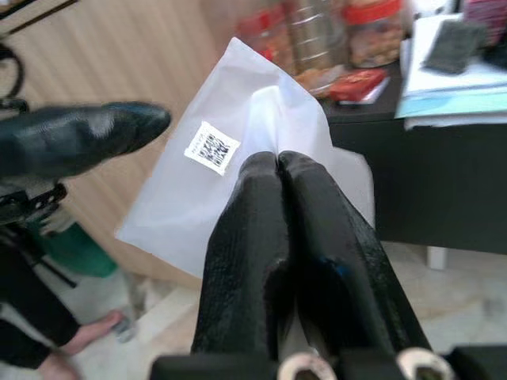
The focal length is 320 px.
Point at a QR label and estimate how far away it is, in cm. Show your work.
Pixel: (211, 148)
Edge pixels: (194, 137), (231, 158)
Apparent size = sqrt((231 - 194)**2 + (158 - 137)**2) = 43 px
Physical size ~ 1.5 cm
Distance = focal length * physical size / apparent size = 320 * 1.5 / 43 = 11.2 cm
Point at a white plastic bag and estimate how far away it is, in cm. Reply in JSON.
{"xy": [247, 99], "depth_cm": 11.8}
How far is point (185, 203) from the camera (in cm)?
10.9
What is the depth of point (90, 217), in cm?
91.2
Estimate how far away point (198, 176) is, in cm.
11.0
